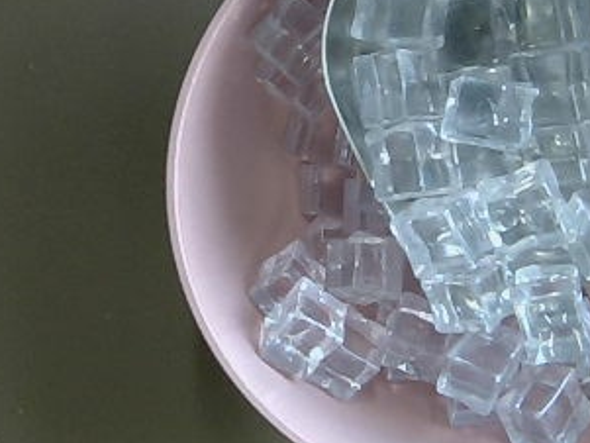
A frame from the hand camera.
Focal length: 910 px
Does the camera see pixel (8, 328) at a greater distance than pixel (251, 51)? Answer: Yes
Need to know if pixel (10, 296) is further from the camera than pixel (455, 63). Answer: Yes
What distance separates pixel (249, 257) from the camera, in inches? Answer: 13.1 in
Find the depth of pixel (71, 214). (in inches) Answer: 14.9 in
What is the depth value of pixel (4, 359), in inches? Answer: 15.0 in
